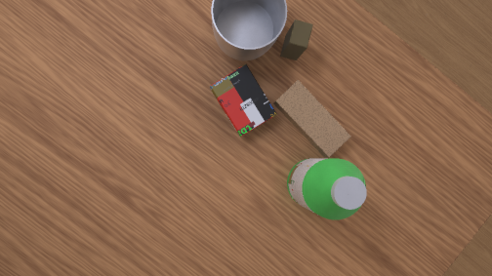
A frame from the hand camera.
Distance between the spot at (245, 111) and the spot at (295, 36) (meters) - 0.106 meters
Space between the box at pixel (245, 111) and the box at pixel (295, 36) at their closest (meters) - 0.045 meters
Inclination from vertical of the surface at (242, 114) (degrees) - 90°
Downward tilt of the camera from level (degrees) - 86°
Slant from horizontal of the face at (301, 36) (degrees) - 0°
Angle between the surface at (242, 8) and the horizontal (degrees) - 0°
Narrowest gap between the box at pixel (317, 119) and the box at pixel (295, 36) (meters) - 0.028 meters
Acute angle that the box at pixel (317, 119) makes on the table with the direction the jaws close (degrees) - 46°
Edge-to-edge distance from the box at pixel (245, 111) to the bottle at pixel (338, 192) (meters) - 0.065 meters
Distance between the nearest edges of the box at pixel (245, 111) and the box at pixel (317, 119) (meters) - 0.007 meters
